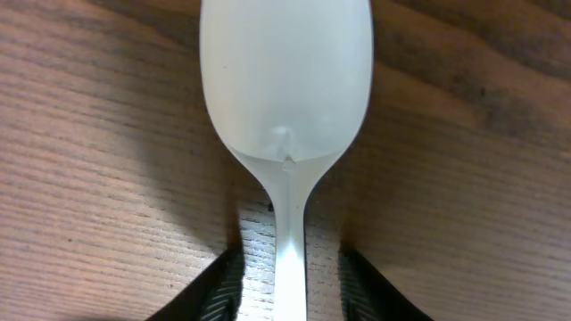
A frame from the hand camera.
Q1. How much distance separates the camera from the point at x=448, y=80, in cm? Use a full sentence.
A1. The range from the camera to the point at x=448, y=80 is 6.9 centimetres.

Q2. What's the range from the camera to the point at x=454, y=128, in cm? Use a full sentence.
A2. The camera sees the point at x=454, y=128 at a depth of 7.5 centimetres.

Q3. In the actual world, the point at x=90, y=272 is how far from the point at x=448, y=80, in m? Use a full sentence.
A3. In the real scene, the point at x=90, y=272 and the point at x=448, y=80 are separated by 0.125 metres, point to point.

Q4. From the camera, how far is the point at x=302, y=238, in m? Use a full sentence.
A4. The point at x=302, y=238 is at a depth of 0.090 metres.

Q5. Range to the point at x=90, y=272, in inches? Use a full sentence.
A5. Relative to the camera, the point at x=90, y=272 sits at a depth of 3.9 inches.

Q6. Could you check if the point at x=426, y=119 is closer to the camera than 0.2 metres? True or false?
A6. true

